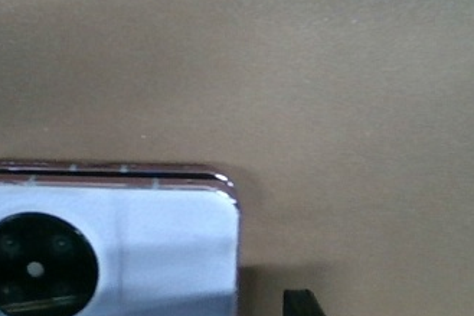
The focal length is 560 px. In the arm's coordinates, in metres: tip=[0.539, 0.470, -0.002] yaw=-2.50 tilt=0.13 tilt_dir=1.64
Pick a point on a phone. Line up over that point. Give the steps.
Phone: pixel (103, 276)
Spot straight below the gripper: (119, 300)
Error right in the image ≈ 0.000 m
Error up in the image ≈ 0.021 m
Image right, in the arm's axes = (cos(yaw), sin(yaw)) = (cos(-2.50), sin(-2.50)) = (-0.801, -0.598)
Image up, in the arm's axes = (-sin(yaw), cos(yaw)) = (0.598, -0.801)
Move = error right · image right + error up · image up = 0.000 · (-0.801, -0.598) + 0.021 · (0.598, -0.801) = (0.013, -0.017) m
Goal = tip + move = (0.539, 0.470) + (0.013, -0.017) = (0.552, 0.453) m
Distance to move = √(0.013² + (-0.017)²) = 0.021 m
Already lined up (within 0.02 m)? 0.021 ≥ 0.02, so no
